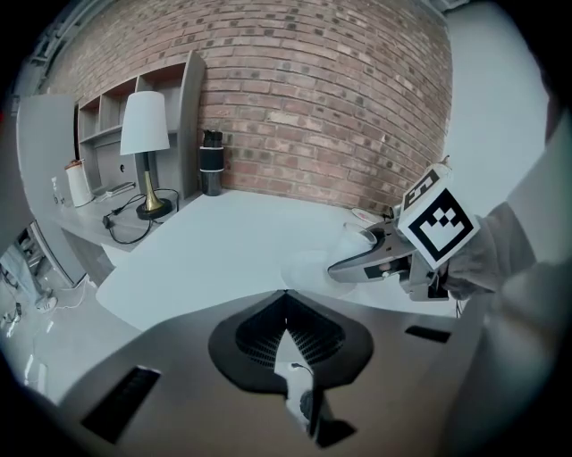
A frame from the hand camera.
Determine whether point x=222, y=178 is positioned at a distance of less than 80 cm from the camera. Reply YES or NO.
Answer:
YES
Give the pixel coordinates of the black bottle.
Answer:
x=211, y=164
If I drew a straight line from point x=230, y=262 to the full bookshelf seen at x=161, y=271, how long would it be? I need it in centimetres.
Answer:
Not found
